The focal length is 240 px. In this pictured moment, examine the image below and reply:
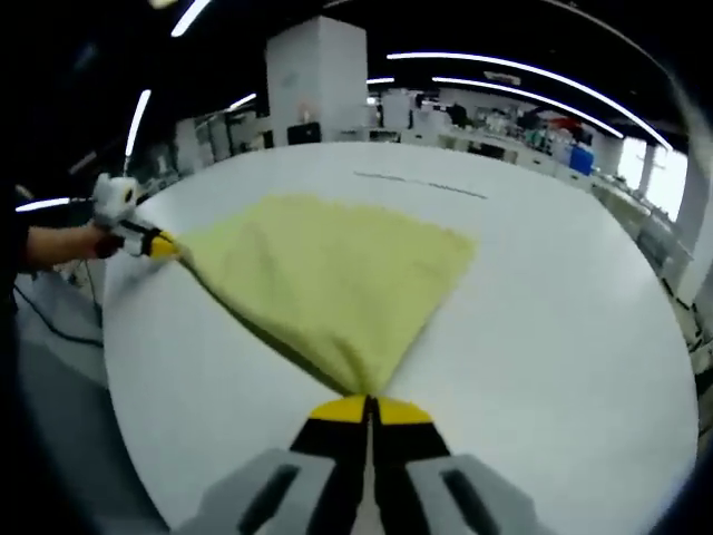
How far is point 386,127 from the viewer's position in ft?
6.865

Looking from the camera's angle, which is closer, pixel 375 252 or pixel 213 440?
pixel 213 440

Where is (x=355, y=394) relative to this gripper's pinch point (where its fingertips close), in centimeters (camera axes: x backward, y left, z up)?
(0.7, 1.7, -0.5)

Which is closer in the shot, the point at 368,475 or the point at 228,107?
the point at 368,475

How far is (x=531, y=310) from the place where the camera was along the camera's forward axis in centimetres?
16.2

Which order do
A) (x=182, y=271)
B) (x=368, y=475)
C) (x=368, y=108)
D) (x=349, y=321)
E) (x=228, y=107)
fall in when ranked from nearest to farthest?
(x=368, y=475)
(x=349, y=321)
(x=182, y=271)
(x=368, y=108)
(x=228, y=107)

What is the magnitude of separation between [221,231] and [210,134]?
6279 millimetres

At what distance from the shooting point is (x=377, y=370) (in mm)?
126

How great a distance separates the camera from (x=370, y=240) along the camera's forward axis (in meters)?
0.242

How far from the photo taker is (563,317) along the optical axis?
15.1 centimetres

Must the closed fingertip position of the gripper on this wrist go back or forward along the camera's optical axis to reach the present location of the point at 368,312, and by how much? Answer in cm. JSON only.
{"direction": "forward", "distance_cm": 3.2}

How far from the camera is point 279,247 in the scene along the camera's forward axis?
0.781ft

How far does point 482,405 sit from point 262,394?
131 mm

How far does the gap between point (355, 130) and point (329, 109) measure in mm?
496

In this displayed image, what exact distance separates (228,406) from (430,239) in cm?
24.5

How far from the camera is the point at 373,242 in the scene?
23.6cm

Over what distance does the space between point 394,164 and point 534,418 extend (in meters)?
0.614

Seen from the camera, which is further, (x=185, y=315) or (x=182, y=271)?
(x=182, y=271)

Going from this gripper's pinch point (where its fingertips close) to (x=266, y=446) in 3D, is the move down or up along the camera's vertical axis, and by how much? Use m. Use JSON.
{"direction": "down", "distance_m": 0.034}

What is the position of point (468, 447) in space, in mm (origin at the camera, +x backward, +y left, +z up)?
(-92, -53, -84)

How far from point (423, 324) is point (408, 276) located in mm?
51

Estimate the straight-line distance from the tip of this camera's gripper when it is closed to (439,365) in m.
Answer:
0.035

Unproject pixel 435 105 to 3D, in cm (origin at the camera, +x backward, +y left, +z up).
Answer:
(-435.2, -170.4, 447.5)

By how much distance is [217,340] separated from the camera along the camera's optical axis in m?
0.156

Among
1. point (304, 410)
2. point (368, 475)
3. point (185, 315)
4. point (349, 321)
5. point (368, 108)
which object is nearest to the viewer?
point (368, 475)

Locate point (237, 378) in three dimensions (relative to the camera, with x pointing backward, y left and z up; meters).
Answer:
(-0.132, 0.086, -0.062)

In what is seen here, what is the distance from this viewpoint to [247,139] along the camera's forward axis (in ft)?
14.042
